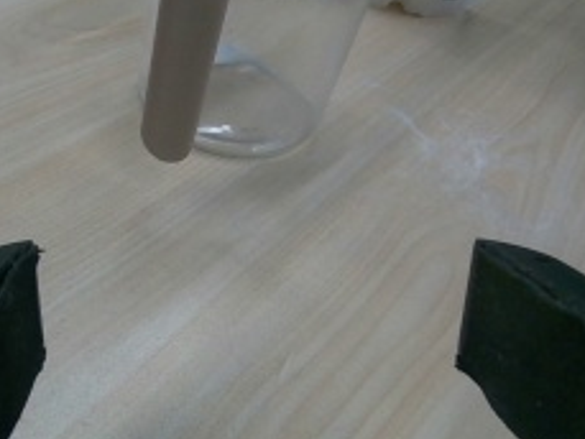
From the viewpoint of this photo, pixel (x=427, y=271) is 8.1 in away.
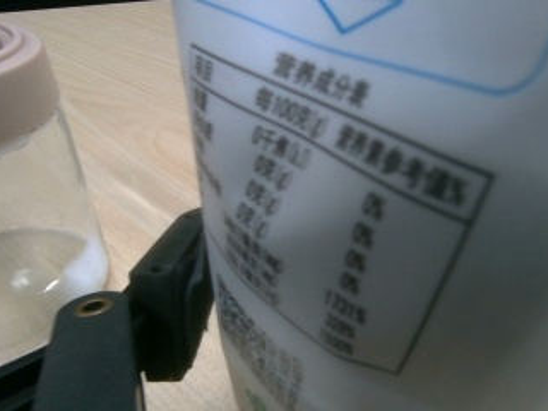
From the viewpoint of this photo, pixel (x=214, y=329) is 5.7 in away.
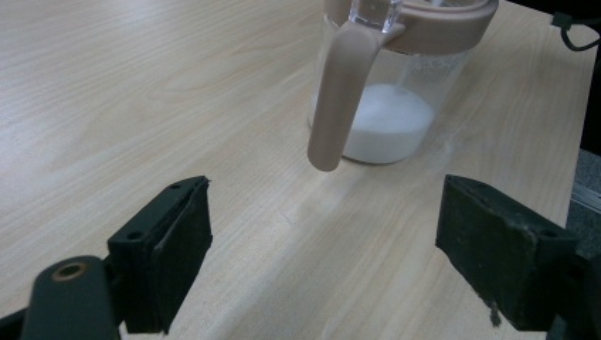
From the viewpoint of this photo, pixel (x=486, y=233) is 3.0 in away.
